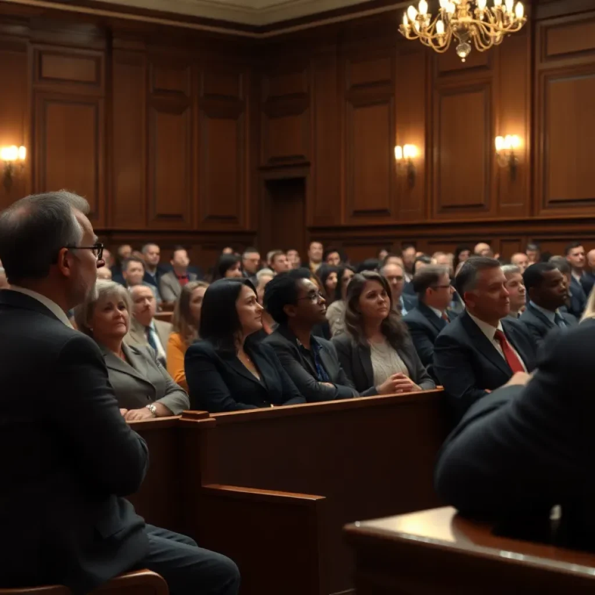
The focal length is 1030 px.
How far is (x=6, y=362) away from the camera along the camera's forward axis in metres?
2.47

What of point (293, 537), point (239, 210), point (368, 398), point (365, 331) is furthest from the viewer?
point (239, 210)

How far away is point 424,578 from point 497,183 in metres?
12.1

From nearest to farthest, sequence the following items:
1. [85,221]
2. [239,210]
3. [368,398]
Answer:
[85,221] < [368,398] < [239,210]

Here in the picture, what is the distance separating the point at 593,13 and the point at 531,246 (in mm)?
3010

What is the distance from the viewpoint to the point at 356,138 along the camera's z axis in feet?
50.4

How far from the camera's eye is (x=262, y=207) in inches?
658

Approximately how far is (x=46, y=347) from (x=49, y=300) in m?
0.21

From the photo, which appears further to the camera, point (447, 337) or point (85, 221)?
point (447, 337)

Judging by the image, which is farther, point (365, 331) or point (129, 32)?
point (129, 32)

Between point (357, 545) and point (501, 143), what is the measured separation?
1202cm

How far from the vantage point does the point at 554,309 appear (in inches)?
256

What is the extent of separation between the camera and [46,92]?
1459cm

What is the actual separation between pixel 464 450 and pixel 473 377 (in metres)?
3.06

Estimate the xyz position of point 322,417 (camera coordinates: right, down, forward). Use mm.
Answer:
(103, 489, 4207)

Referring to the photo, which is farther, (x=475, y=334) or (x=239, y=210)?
(x=239, y=210)

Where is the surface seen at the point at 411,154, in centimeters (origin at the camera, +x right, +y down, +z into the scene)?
(160, -201, 1452)

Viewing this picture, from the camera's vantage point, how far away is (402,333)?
5.77 meters

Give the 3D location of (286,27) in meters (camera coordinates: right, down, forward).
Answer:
(-0.16, -4.11, 15.73)

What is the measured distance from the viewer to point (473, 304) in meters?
5.01

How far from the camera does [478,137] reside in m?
13.8

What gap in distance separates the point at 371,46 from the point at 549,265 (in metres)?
8.96

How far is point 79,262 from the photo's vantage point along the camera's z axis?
2.67m
